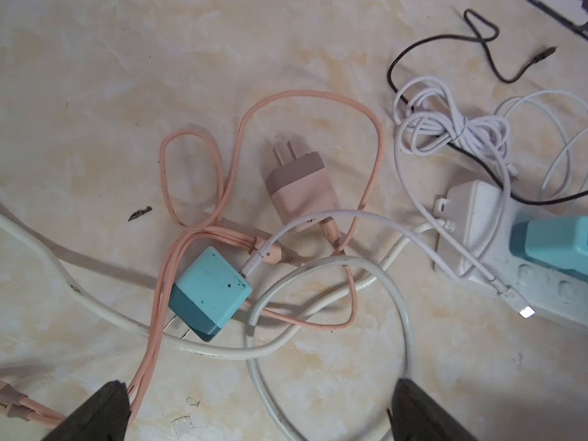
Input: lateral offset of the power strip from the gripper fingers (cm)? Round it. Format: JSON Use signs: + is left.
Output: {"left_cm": -26}
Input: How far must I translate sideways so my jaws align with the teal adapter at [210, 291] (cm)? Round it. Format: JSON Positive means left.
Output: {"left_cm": 3}
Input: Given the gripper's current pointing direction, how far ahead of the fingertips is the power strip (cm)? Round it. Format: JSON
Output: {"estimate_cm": 13}
